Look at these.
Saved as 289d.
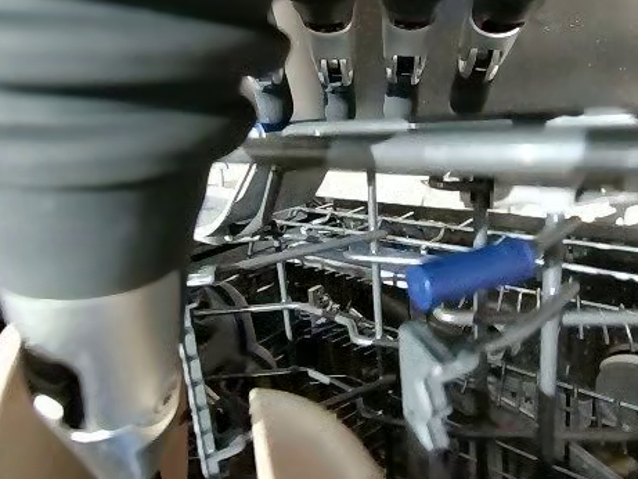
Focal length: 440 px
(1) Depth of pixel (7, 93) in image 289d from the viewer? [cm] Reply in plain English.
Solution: I'd say 5.1 cm.
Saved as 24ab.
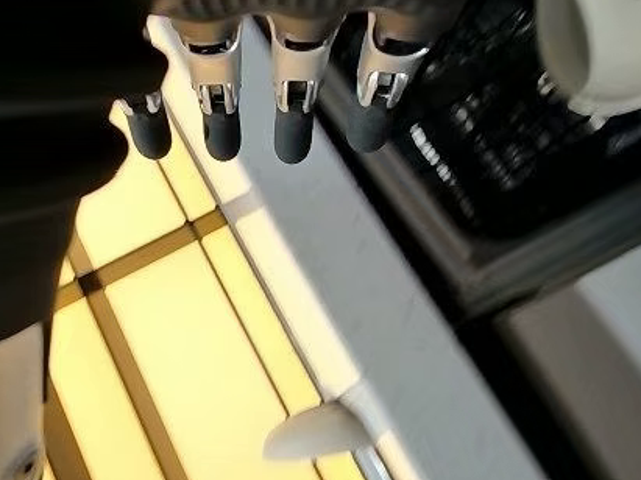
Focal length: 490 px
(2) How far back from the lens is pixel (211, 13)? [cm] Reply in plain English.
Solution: 7.8 cm from the camera.
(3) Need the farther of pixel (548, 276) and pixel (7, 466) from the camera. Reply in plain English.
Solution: Pixel (548, 276) sits farther back.
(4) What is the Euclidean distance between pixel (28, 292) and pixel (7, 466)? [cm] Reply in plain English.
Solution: That's roughly 3.3 cm.
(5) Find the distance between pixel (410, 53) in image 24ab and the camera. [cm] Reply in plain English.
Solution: About 12.4 cm from the camera.
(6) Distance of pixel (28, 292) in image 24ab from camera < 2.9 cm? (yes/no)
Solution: No
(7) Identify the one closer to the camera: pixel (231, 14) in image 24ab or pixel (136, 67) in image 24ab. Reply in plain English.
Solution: Pixel (136, 67) in image 24ab, by the look of it.
